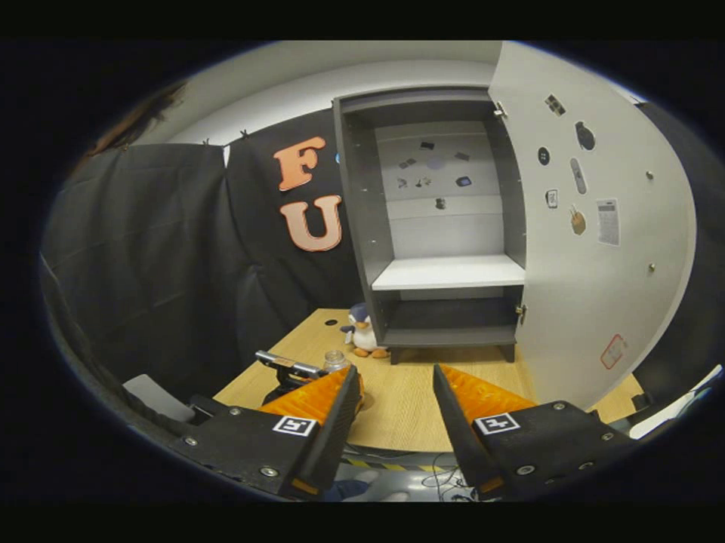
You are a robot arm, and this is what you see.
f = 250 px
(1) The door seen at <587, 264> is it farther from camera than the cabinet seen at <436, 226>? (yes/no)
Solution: no
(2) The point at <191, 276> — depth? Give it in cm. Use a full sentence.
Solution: Along the camera's viewing axis, the point at <191, 276> is 102.1 centimeters out.
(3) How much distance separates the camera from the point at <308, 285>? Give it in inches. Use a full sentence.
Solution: The distance from the camera to the point at <308, 285> is 52.6 inches.
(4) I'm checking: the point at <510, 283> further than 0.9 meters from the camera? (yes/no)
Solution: no
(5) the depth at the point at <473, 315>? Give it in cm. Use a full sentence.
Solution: Looking through the camera, the point at <473, 315> is about 75.5 centimeters away.
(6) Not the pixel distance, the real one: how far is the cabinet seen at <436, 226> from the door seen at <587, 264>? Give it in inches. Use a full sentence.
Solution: The cabinet seen at <436, 226> and the door seen at <587, 264> are 25.9 inches apart.
